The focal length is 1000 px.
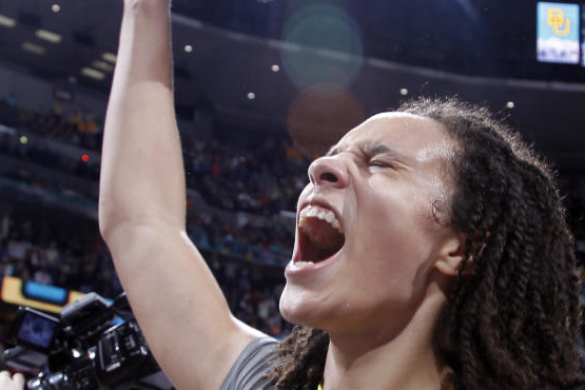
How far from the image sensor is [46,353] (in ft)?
7.94

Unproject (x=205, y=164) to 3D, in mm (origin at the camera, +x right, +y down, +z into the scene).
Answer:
(-2146, -731, 24568)

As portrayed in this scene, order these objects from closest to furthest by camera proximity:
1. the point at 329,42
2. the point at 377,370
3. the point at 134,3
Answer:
the point at 377,370
the point at 134,3
the point at 329,42

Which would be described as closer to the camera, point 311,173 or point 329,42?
point 311,173

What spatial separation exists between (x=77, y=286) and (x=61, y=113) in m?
5.85

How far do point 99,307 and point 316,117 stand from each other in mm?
25046

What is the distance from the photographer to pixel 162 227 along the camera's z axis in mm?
1666

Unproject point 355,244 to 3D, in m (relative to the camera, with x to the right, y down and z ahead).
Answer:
(0.09, 0.07, 1.44)

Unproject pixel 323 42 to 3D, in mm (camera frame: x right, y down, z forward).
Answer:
(749, -3728, 24646)

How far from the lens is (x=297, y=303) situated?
4.57ft

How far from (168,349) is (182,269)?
137 millimetres

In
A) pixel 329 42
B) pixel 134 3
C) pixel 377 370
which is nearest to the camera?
pixel 377 370

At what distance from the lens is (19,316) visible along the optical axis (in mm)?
2440

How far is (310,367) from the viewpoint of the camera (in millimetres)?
1540

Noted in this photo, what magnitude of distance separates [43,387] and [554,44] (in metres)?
23.4

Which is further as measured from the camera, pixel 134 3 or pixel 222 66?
pixel 222 66

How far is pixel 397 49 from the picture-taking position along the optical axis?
25328 millimetres

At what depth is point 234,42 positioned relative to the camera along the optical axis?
2413cm

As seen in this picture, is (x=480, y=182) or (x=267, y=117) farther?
(x=267, y=117)

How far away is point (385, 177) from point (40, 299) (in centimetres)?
1933

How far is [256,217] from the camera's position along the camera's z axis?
24621 millimetres

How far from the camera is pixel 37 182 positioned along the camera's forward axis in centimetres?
2208

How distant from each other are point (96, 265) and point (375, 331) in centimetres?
2041
